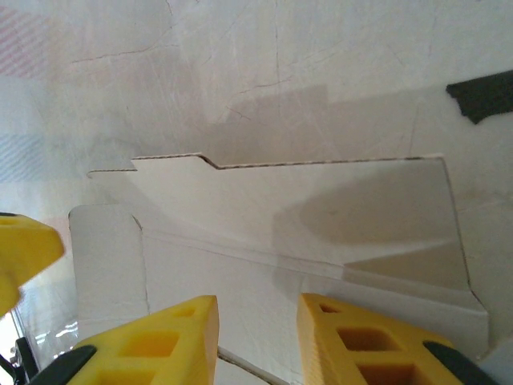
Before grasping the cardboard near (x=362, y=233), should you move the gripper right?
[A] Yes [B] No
A

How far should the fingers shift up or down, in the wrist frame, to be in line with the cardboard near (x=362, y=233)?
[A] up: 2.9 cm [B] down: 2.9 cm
A

